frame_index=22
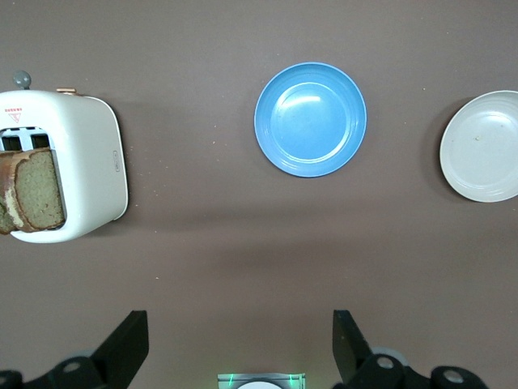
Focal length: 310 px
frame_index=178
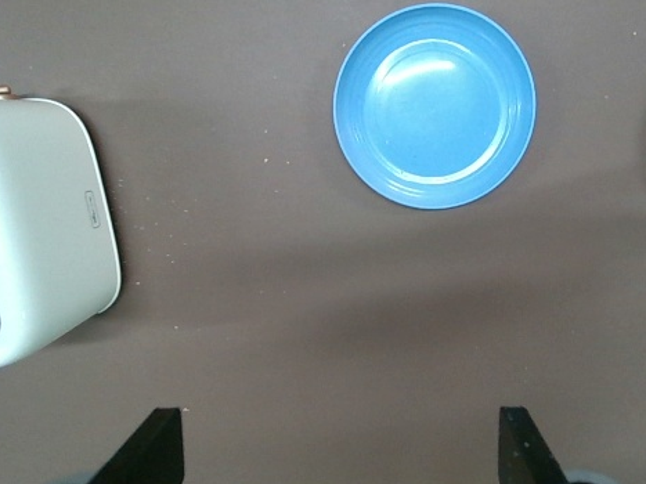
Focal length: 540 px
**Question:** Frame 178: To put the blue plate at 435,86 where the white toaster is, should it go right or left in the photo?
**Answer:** left

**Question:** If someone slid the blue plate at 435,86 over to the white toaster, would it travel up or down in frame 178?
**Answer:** down

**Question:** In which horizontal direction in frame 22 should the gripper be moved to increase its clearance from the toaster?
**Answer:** right

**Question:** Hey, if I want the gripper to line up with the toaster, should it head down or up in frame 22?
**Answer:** up

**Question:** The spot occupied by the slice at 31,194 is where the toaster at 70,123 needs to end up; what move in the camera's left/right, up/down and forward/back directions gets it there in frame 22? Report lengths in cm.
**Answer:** 2.6 centimeters left, 10.3 centimeters down and 4.3 centimeters back

